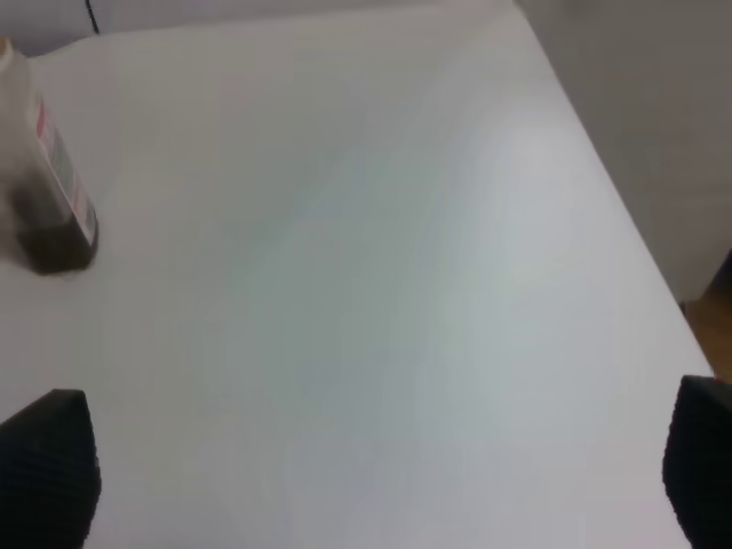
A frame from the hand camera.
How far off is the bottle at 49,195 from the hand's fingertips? 358 millimetres.
